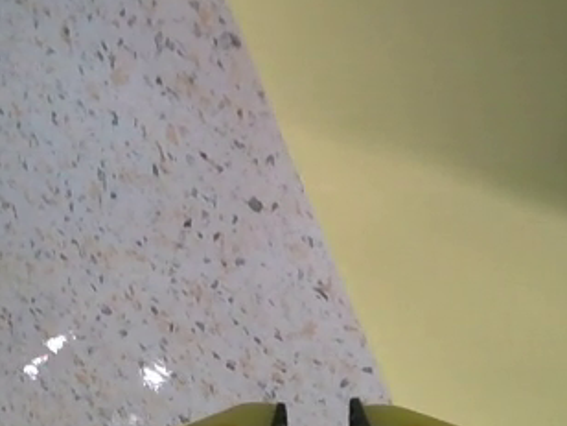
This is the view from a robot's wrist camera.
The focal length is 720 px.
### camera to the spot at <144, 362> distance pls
roughly 208 mm

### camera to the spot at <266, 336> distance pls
roughly 176 mm

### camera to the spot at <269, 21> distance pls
roughly 144 mm

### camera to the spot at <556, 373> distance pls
roughly 134 mm

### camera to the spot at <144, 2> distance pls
roughly 164 mm

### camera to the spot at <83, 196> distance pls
roughly 200 mm

